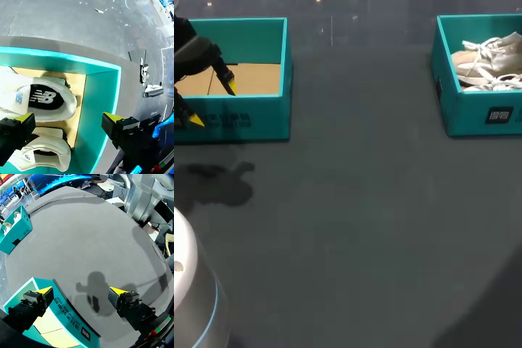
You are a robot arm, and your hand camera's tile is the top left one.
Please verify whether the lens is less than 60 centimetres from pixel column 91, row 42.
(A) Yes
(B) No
B
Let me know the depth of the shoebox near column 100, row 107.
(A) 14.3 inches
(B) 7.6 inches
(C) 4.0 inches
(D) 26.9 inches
B
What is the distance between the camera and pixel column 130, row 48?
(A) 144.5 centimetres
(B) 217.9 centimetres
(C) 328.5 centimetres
A
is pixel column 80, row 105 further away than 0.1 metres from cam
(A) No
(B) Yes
B
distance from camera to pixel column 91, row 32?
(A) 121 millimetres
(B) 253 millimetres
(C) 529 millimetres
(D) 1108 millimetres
D
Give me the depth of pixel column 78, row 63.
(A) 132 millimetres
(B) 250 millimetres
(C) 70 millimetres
A
